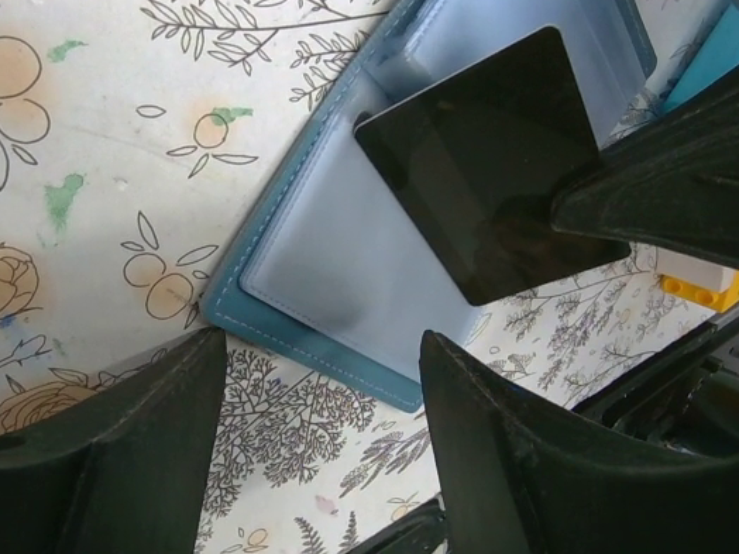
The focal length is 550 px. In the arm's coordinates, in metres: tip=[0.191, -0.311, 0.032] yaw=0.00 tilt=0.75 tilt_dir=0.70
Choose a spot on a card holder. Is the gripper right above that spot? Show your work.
Card holder: pixel (353, 258)
Spot straight below the gripper: (309, 335)
Gap right in the image ≈ 0.014 m
Gap up in the image ≈ 0.021 m
Image right, in the arm's axes = (cos(yaw), sin(yaw)) = (cos(0.00), sin(0.00)) = (1.000, 0.000)
Image up, in the arm's axes = (-sin(yaw), cos(yaw)) = (0.000, 1.000)
Move = gap right × image right + gap up × image up = 0.014 × (1.000, 0.000) + 0.021 × (0.000, 1.000) = (0.014, 0.021) m
Goal = tip + move = (0.191, -0.311) + (0.014, 0.021) = (0.205, -0.290) m
Distance to move = √(0.014² + 0.021²) = 0.025 m
Lined up (within 0.02 m)? 0.025 ≥ 0.02, so no
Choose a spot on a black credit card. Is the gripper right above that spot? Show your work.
Black credit card: pixel (487, 167)
Spot straight below the gripper: (309, 335)
Gap right in the image ≈ 0.049 m
Gap up in the image ≈ 0.044 m
Image right, in the arm's axes = (cos(yaw), sin(yaw)) = (cos(0.00), sin(0.00)) = (1.000, 0.000)
Image up, in the arm's axes = (-sin(yaw), cos(yaw)) = (0.000, 1.000)
Move = gap right × image right + gap up × image up = 0.049 × (1.000, 0.000) + 0.044 × (0.000, 1.000) = (0.049, 0.044) m
Goal = tip + move = (0.191, -0.311) + (0.049, 0.044) = (0.240, -0.267) m
Distance to move = √(0.049² + 0.044²) = 0.066 m
Lined up (within 0.02 m)? 0.066 ≥ 0.02, so no
